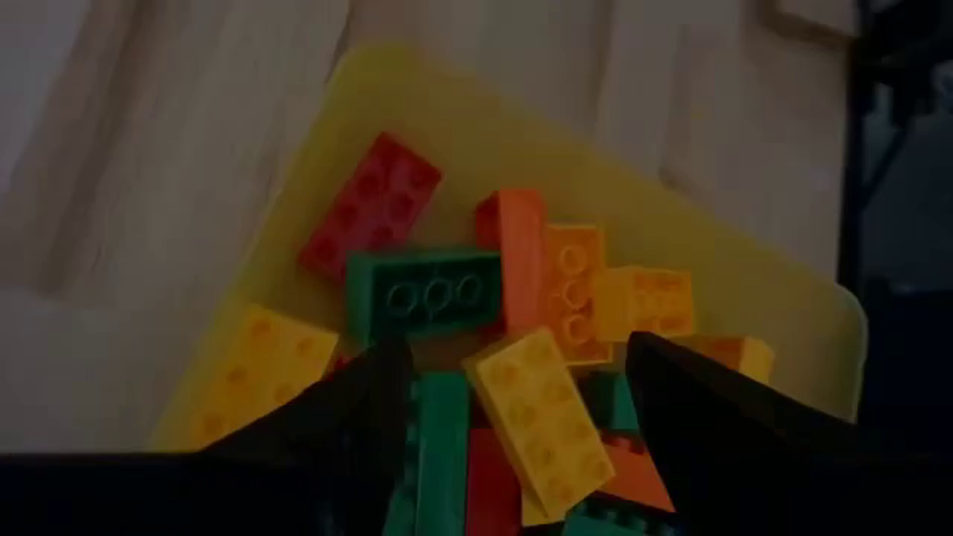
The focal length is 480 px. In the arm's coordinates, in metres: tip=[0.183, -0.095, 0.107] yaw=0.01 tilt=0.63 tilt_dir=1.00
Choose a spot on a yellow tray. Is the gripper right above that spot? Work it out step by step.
Yellow tray: pixel (716, 224)
Where the gripper would land: (421, 356)
Error right in the picture: about 0.184 m
Error up in the picture: about 0.077 m
Picture right, in the arm's axes = (cos(yaw), sin(yaw)) = (cos(0.01), sin(0.01)) = (1.000, 0.010)
Picture up, in the arm's axes = (-sin(yaw), cos(yaw)) = (-0.010, 1.000)
Move = error right * picture right + error up * picture up = 0.184 * (1.000, 0.010) + 0.077 * (-0.010, 1.000) = (0.183, 0.079) m
Target = tip + move = (0.183, -0.095) + (0.183, 0.079) = (0.366, -0.016) m
Distance to move = sqrt(0.183^2 + 0.079^2) = 0.199 m
Lined up (within 0.02 m)? 0.199 >= 0.02, so no
